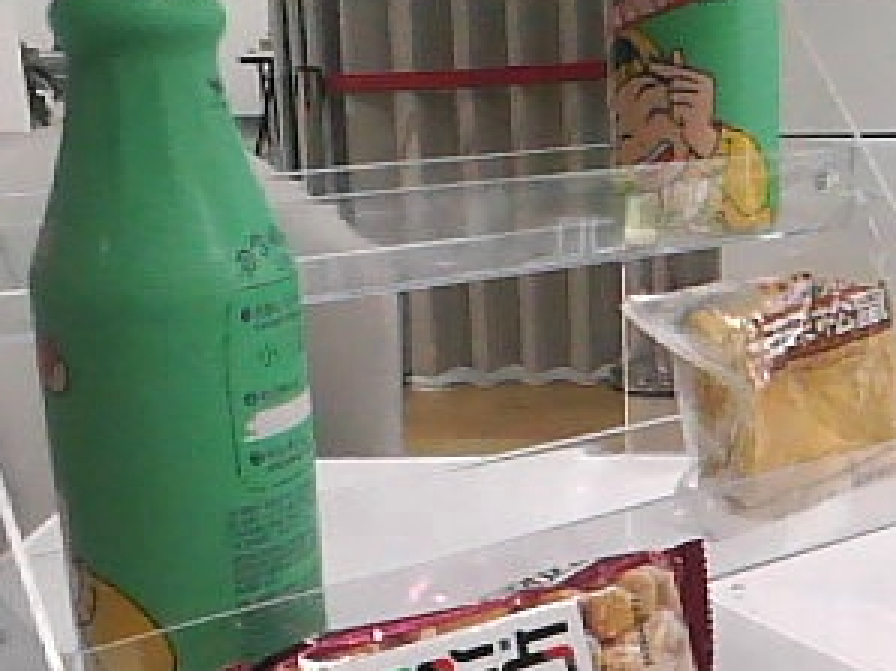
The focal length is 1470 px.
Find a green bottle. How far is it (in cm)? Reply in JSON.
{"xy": [169, 326], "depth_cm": 35.3}
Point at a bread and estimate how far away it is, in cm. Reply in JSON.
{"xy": [792, 374], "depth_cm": 49.7}
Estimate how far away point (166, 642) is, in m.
0.369
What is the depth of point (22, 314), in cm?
39.2
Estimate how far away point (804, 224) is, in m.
0.571
